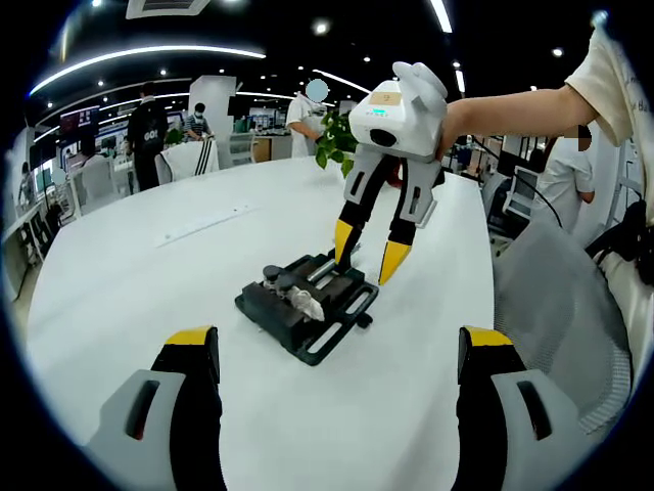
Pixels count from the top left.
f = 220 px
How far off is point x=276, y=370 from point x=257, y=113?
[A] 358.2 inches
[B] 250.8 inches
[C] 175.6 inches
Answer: [B]
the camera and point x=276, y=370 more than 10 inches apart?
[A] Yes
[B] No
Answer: [B]
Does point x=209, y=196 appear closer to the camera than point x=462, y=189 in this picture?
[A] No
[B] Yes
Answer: [B]
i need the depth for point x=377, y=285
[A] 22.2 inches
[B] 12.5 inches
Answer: [B]
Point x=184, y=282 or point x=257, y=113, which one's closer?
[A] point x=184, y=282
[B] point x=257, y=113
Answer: [A]
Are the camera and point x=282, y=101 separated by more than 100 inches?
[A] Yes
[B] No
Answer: [A]
